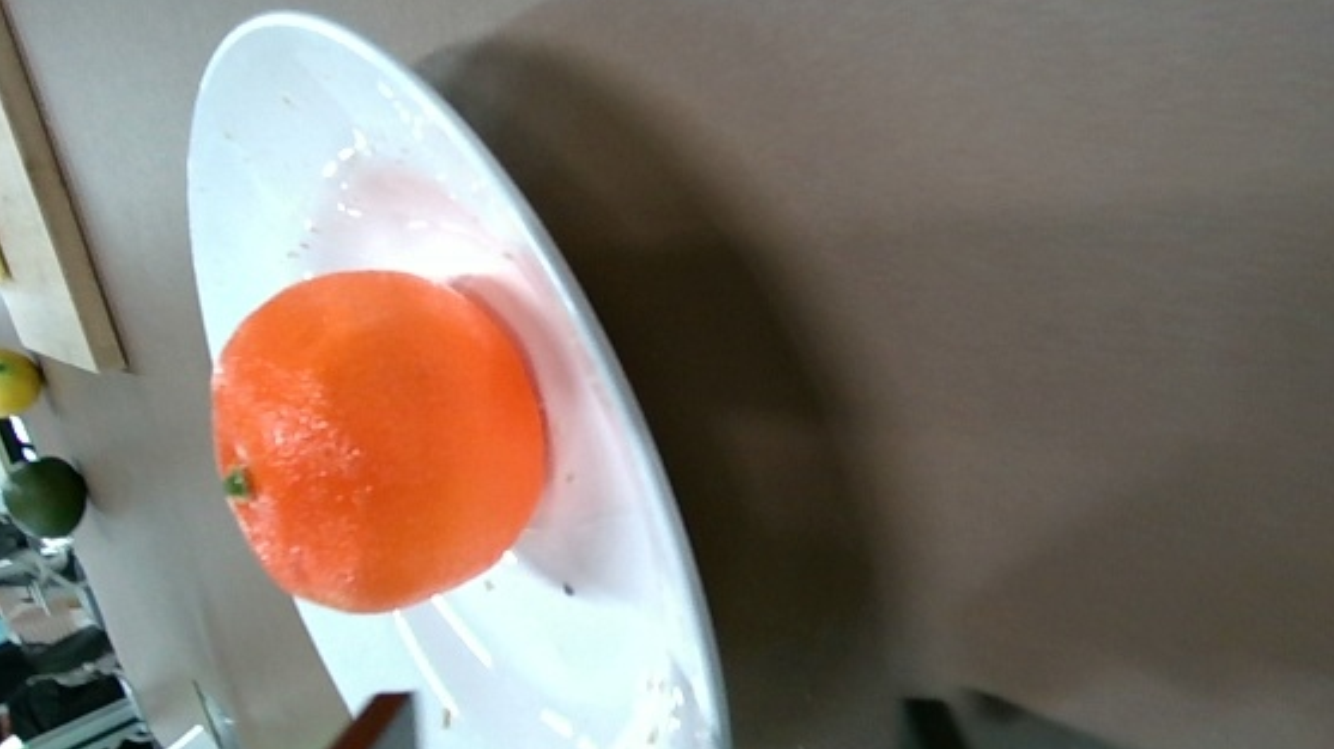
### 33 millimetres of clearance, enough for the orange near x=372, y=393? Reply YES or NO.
NO

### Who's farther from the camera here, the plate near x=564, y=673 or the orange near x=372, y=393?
plate

